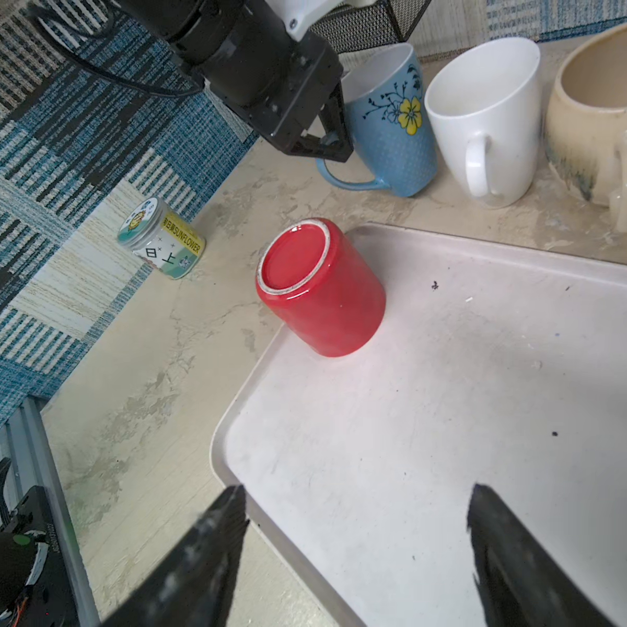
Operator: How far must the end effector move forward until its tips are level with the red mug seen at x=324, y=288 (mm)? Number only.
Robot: 186
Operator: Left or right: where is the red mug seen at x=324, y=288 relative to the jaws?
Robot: left
